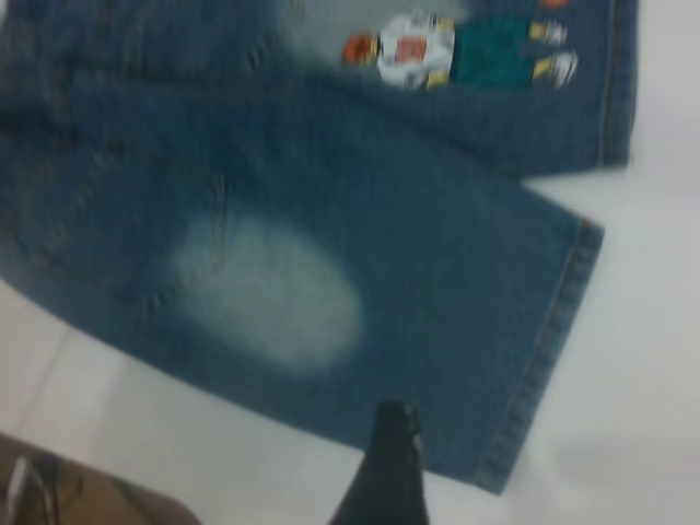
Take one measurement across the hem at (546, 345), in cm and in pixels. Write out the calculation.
Actual span ≈ 18.4 cm
Edges: (485, 489), (597, 226)
Apparent span = √((597 − 485)² + (489 − 226)²) = 286 px
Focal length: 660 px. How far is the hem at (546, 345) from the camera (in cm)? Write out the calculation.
Depth = focal length × actual span / apparent span = 660 × 18.4 / 286 = 42.5 cm
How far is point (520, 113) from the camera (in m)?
0.478
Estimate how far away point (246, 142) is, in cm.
51.4
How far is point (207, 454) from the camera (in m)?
0.464
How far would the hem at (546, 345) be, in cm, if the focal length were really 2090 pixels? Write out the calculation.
Depth = focal length × actual span / apparent span = 2090 × 18.4 / 286 = 134.5 cm
